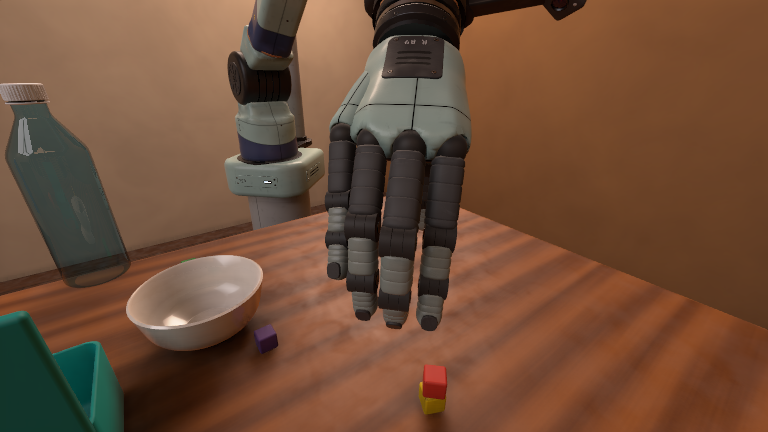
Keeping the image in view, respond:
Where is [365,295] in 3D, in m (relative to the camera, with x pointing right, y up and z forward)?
(-0.009, -0.040, 0.160)

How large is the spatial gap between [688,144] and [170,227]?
268.0 centimetres

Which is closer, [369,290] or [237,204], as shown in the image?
[369,290]

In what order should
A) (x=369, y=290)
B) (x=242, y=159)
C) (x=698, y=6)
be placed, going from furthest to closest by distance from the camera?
(x=698, y=6) > (x=242, y=159) > (x=369, y=290)

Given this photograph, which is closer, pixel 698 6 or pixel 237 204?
pixel 698 6

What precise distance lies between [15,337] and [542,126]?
6.165 ft

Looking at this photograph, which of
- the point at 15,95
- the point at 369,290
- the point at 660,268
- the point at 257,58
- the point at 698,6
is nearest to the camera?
the point at 369,290

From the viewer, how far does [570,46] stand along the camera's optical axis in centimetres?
146.8

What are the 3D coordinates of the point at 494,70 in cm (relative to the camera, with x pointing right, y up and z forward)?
(62.1, 81.8, 179.3)

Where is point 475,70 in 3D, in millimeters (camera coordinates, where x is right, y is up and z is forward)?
(542, 862, 1889)

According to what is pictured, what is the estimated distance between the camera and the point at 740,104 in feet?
3.612

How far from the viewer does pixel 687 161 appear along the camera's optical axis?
48.96 inches

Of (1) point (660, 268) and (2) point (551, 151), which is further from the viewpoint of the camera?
(2) point (551, 151)

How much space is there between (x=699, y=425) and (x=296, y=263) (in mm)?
442

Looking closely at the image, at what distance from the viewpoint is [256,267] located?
353mm

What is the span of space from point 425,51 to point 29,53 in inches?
85.42

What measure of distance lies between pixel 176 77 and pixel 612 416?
226.1cm

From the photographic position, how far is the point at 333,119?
6.91 inches

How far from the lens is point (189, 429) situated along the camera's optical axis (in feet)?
0.808

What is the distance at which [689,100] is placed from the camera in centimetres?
119.9

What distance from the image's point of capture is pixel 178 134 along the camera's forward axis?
1895mm

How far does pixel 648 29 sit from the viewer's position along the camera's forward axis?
4.076 feet

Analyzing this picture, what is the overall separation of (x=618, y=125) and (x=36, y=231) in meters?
2.886
